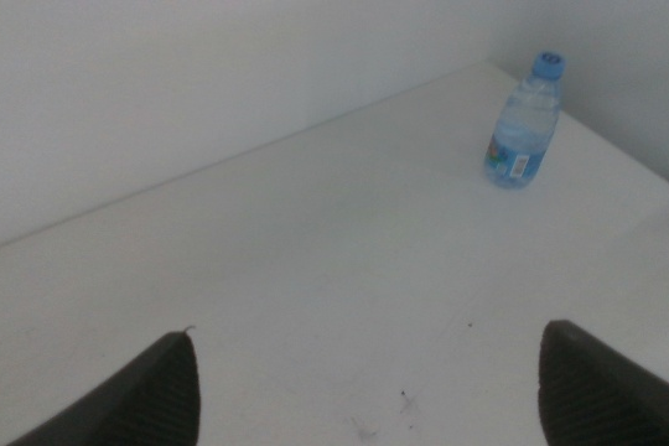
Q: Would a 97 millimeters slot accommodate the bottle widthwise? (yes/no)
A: yes
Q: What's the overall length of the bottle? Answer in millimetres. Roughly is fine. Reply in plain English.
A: The maximum extent of the bottle is roughly 162 millimeters.
